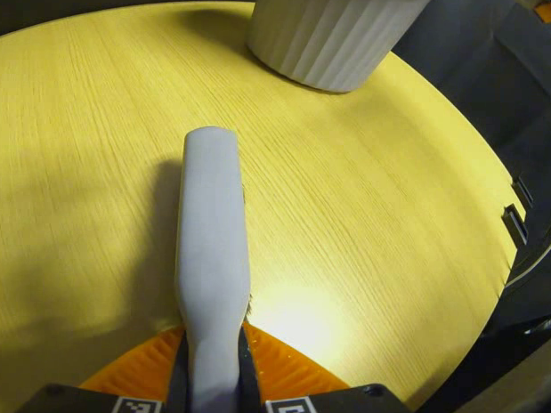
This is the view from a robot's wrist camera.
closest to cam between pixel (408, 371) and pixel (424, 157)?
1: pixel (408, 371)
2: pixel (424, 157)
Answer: 1
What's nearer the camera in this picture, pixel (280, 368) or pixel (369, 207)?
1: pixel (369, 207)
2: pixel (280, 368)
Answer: 2
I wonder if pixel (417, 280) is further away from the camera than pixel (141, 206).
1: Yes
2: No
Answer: 1
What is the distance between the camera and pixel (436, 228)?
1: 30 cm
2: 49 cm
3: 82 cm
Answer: 1
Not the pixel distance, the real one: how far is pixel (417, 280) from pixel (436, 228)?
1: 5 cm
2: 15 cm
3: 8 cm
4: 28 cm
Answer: 3
